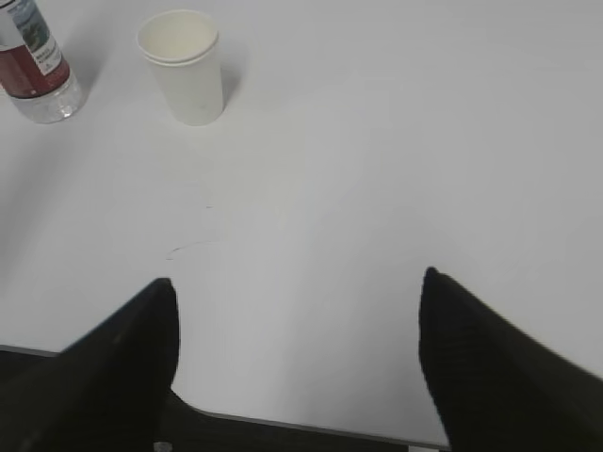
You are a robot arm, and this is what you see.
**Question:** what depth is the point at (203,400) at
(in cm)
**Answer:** It's 32.0 centimeters away.

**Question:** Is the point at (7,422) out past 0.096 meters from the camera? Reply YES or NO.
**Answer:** NO

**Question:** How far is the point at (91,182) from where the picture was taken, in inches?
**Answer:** 16.8 inches, roughly.

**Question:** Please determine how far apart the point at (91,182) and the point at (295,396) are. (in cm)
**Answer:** About 26.7 centimeters apart.

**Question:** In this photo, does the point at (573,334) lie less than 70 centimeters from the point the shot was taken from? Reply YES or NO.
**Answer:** YES

